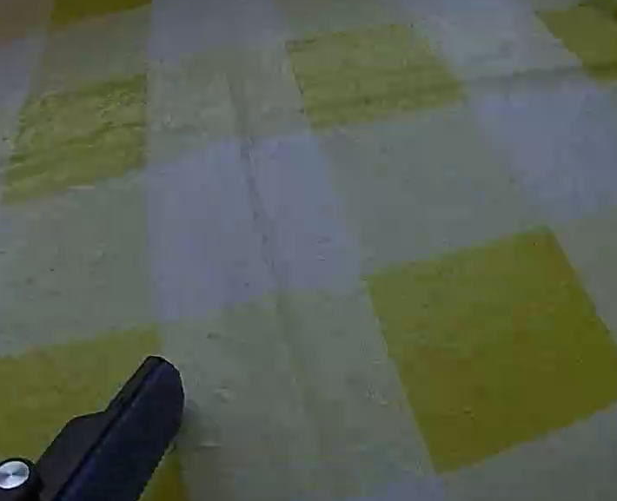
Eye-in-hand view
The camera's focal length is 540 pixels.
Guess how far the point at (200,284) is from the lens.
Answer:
About 14.3 centimetres from the camera.
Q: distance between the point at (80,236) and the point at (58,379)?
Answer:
approx 4.6 centimetres
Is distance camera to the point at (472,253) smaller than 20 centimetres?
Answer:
Yes.
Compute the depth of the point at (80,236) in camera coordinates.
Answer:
15.6 centimetres from the camera.
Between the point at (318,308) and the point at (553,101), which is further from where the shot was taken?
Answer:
The point at (553,101) is the farther one.
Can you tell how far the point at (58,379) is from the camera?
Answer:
13.0 centimetres.
